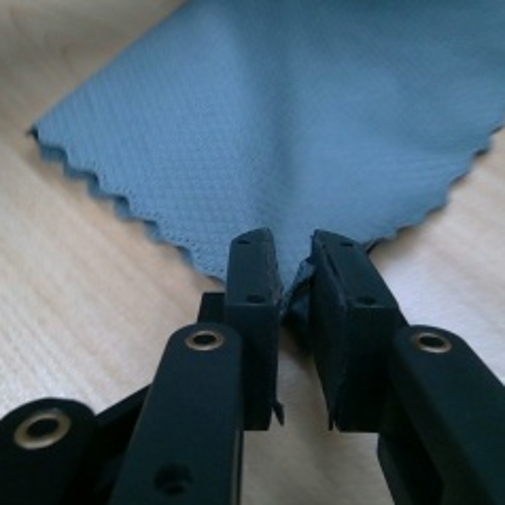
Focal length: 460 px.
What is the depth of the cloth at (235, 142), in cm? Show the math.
Actual size ≈ 14.5 cm
Opposite edges: (39, 142), (489, 142)
Size in pixels = 489 - 39 = 450 px
Depth = focal length × actual size / size in pixels = 460 × 14.5 / 450 = 14.8 cm
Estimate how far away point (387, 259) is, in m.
0.12
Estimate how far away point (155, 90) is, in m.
0.16
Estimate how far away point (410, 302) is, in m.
0.12
